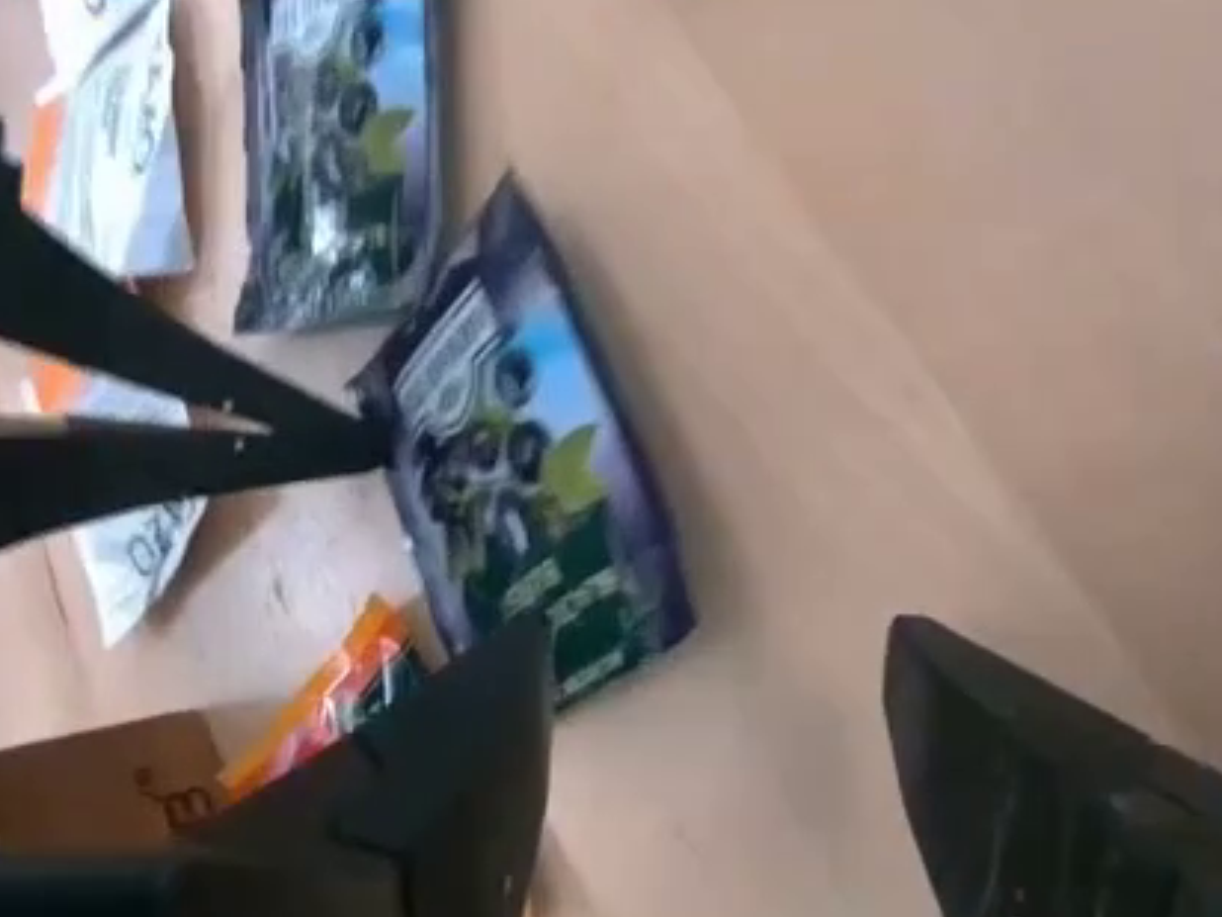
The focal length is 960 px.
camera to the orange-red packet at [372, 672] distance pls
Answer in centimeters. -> Measured from the camera, the orange-red packet at [372, 672] is 18 cm away.
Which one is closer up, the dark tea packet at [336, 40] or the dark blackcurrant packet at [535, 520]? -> The dark tea packet at [336, 40] and the dark blackcurrant packet at [535, 520] differ in depth, and the closer of them is the dark blackcurrant packet.
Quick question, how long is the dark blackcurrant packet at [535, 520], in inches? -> From one end to the other, the dark blackcurrant packet at [535, 520] is roughly 3 in.
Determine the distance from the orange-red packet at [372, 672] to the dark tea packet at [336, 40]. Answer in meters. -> The real-world distance between the orange-red packet at [372, 672] and the dark tea packet at [336, 40] is approximately 0.12 m.
